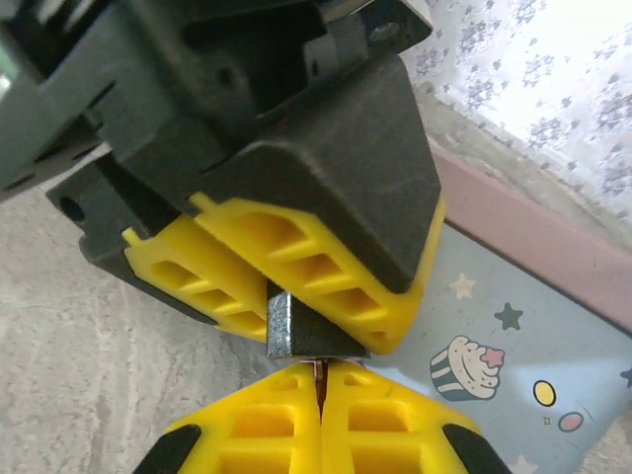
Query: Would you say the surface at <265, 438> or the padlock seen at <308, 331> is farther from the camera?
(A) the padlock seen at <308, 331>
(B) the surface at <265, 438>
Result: (A)
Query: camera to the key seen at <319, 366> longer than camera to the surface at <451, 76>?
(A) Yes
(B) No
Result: (B)
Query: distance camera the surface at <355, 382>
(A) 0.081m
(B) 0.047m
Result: (A)
